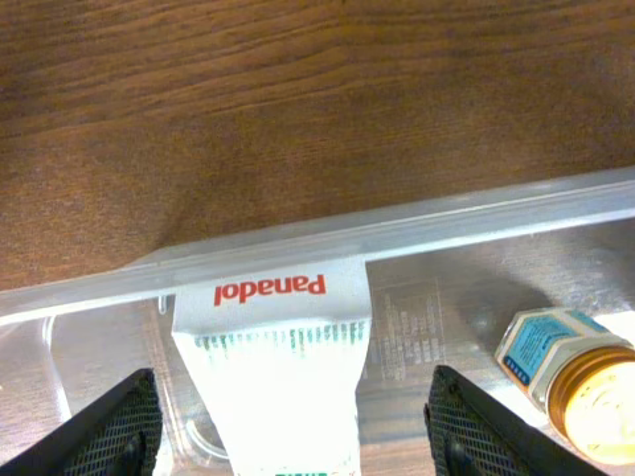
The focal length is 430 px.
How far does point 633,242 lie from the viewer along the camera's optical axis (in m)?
0.195

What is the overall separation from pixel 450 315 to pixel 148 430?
14.6 centimetres

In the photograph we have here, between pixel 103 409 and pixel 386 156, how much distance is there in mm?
146

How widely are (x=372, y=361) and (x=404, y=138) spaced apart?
10.2 cm

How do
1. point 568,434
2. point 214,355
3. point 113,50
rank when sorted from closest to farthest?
point 214,355
point 568,434
point 113,50

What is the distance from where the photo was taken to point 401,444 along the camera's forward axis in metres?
0.208

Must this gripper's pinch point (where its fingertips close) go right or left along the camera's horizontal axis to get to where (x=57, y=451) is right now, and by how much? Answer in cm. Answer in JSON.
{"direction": "left", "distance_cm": 3.2}

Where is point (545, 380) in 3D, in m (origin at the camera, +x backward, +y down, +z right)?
(-0.160, 0.052, 0.083)

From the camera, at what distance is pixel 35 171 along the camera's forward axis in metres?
0.182

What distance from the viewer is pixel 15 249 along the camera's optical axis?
187 millimetres

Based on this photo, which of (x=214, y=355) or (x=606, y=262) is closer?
(x=214, y=355)

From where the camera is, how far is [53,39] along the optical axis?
0.173 meters

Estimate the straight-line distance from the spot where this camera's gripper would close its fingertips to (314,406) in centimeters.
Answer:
3.9

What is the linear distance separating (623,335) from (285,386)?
0.169 meters

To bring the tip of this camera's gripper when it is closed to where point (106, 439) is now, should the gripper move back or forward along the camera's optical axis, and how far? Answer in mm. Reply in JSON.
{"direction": "back", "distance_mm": 26}

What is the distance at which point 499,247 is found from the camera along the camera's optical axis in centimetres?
19.4

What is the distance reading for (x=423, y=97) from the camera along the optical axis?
0.182 m

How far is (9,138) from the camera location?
17.9 centimetres

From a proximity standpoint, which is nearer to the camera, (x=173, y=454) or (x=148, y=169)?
(x=148, y=169)

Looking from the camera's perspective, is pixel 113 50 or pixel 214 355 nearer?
pixel 214 355

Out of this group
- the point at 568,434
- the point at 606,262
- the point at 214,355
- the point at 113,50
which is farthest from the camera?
the point at 606,262

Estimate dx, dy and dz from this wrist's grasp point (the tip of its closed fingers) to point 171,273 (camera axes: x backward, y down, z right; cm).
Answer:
(0.0, -2.6, -2.8)

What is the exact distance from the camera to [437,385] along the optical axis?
0.091m

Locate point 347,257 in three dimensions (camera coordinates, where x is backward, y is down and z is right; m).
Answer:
(-0.095, 0.004, 0.006)

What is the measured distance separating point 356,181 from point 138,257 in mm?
103

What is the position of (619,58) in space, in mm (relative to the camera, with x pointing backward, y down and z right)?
(-182, -74, 125)

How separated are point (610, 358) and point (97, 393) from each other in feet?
0.698
